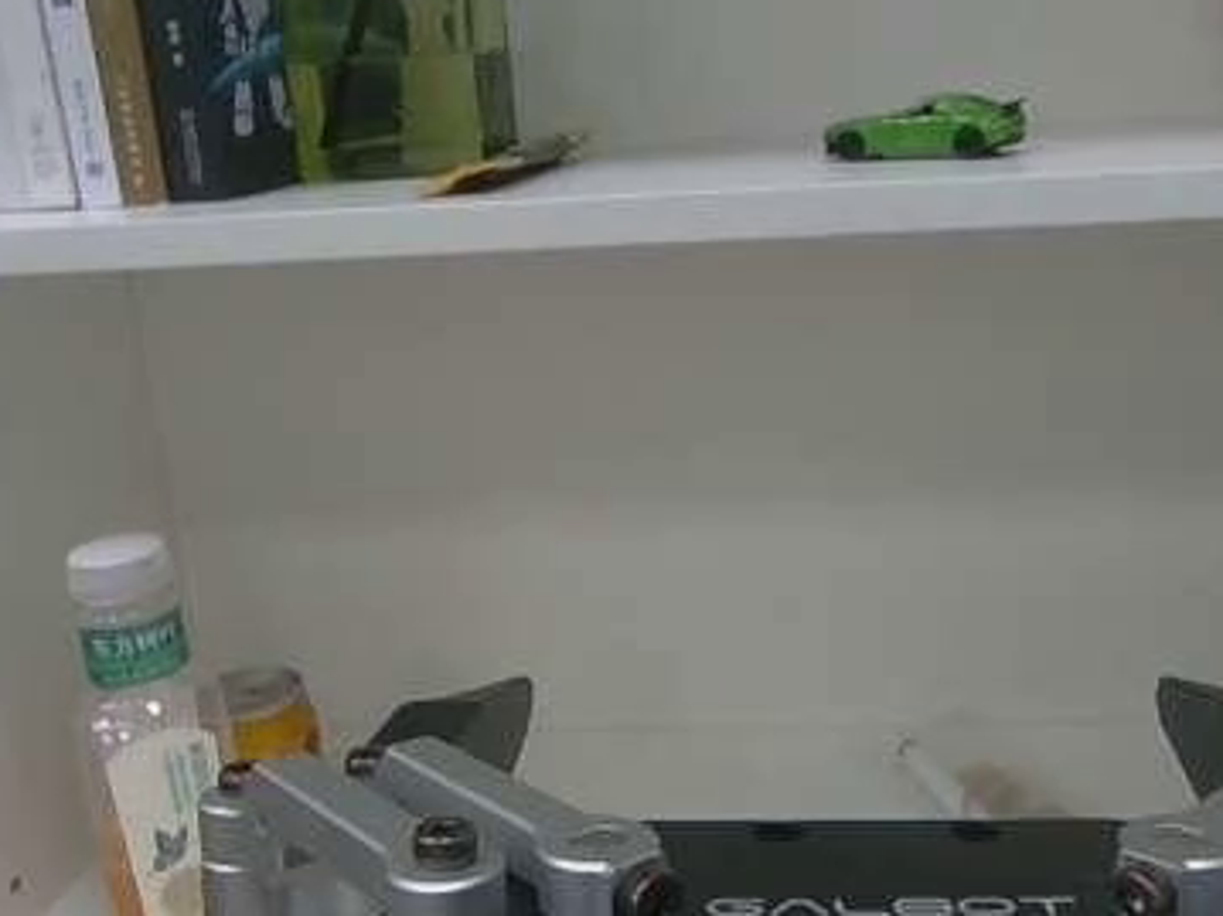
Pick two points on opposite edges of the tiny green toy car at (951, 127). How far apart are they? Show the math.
Actual size ≈ 7.9 cm
Edges: (829, 131), (1026, 125)
Apparent size = √((1026 - 829)² + (131 - 125)²) = 197 px
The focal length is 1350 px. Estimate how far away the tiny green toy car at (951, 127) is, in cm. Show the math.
Depth = focal length · actual size / apparent size = 1350 · 7.9 / 197 = 54.1 cm
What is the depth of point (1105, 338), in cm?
71.9
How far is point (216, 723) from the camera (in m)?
0.59
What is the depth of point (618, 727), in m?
0.80
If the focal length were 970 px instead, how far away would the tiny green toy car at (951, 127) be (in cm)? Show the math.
Depth = focal length · actual size / apparent size = 970 · 7.9 / 197 = 38.9 cm
